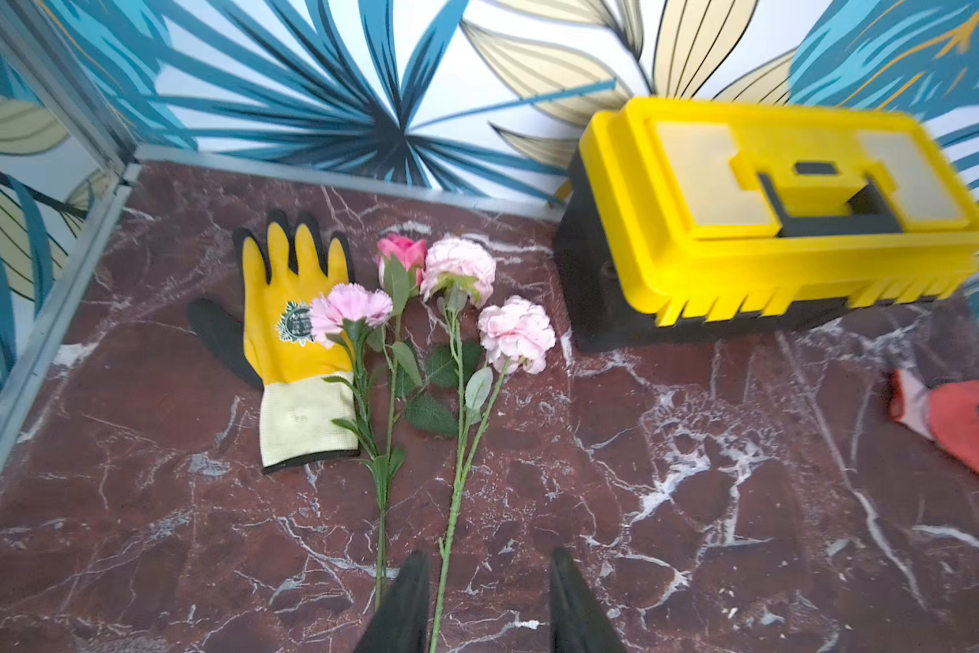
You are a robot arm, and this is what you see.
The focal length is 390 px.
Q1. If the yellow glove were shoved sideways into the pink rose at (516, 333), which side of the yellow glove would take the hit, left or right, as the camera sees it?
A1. right

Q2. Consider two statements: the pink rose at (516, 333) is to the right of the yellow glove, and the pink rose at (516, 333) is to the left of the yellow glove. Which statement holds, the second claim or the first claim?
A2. the first claim

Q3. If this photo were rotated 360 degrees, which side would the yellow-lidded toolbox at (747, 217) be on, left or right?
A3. right

